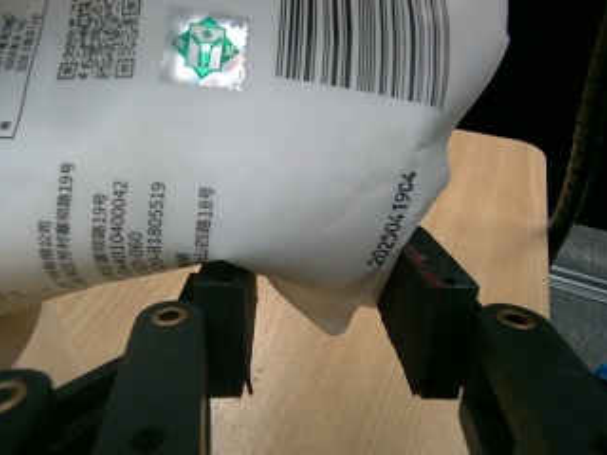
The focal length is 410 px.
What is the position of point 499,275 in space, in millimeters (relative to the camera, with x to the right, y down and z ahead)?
(111, 27, 241)

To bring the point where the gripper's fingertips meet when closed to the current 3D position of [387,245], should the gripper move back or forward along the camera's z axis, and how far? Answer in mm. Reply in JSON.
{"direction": "back", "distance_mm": 30}

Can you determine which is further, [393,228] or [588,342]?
[588,342]

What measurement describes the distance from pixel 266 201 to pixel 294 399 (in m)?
0.12

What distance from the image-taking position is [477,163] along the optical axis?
0.34 m

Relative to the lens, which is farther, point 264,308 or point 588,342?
point 588,342

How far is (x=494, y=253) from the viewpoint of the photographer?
10.08 inches

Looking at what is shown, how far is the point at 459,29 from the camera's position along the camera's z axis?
0.09m

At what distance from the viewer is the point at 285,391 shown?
178mm

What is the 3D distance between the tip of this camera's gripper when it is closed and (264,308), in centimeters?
10.8

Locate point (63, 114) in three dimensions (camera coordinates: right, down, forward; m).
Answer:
(-0.051, -0.024, 0.084)

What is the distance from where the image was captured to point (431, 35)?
0.285ft

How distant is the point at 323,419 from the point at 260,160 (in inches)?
4.98

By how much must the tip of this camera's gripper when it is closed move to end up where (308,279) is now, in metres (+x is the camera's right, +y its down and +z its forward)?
(-0.001, 0.003, -0.028)

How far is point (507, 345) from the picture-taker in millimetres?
66

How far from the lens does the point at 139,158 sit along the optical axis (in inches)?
3.32

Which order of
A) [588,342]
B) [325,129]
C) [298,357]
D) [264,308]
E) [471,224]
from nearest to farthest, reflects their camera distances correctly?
[325,129] → [298,357] → [264,308] → [471,224] → [588,342]

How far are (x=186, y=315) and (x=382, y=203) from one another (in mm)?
41

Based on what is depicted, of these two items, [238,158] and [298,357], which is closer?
[238,158]

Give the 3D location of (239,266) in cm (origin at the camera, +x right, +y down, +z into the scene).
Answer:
(-1.2, 0.7, 7.9)

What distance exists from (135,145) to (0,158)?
2.9 centimetres

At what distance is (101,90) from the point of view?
0.278ft

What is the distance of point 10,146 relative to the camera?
0.08 m

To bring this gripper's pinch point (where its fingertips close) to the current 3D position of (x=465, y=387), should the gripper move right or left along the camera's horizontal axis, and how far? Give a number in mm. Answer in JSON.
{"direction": "right", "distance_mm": 28}

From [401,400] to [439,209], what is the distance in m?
0.15

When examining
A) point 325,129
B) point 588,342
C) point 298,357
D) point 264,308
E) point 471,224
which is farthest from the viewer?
point 588,342
